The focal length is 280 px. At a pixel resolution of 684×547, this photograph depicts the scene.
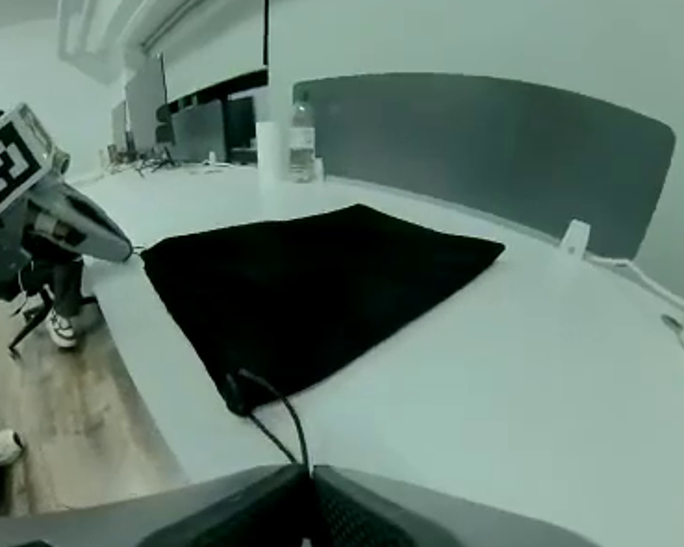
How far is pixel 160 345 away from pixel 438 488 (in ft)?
0.637

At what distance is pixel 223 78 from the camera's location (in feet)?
4.384

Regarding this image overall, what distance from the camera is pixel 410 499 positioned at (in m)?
0.068

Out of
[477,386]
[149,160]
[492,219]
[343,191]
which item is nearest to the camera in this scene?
[477,386]

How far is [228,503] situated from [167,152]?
158.3 cm

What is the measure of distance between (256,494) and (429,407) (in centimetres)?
11.0

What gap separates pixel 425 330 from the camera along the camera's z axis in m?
0.207

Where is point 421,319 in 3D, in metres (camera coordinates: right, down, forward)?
(0.063, 0.035, 0.218)

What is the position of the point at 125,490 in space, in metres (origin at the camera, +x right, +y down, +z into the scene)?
(-0.695, 0.668, 0.572)

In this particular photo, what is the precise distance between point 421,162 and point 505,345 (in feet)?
1.530

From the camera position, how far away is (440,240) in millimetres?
353

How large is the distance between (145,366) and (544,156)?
23.47 inches

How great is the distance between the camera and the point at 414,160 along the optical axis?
578mm

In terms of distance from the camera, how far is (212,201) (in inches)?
21.35

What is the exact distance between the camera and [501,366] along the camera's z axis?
0.586 ft

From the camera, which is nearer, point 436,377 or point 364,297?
point 436,377

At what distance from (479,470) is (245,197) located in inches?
23.12

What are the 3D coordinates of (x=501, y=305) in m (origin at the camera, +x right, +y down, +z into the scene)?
(0.152, 0.025, 0.251)

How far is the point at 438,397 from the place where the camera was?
0.152 m

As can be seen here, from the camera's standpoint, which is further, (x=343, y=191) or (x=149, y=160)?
(x=149, y=160)

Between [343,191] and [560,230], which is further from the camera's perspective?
[343,191]

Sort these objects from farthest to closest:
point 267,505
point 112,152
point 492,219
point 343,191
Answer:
point 112,152 > point 343,191 > point 492,219 > point 267,505

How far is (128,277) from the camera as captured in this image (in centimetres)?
25.6
